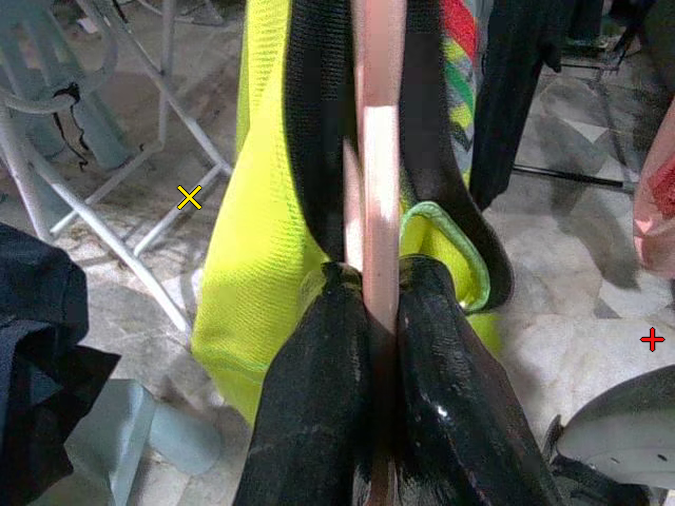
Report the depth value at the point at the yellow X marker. approximately 0.985 m
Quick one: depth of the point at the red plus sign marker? approximately 0.898 m
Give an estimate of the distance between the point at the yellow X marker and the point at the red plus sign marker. approximately 1.057 m
